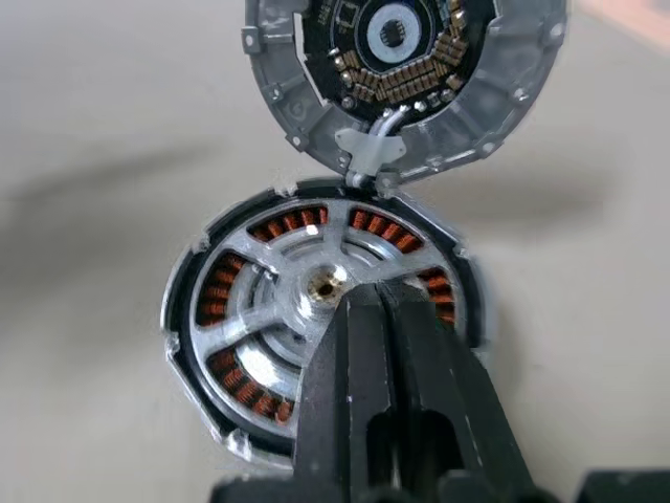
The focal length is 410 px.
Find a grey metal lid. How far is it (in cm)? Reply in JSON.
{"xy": [438, 128], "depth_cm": 12.0}
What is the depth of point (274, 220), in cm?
11.9
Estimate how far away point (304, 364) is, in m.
0.100
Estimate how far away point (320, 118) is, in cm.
12.7
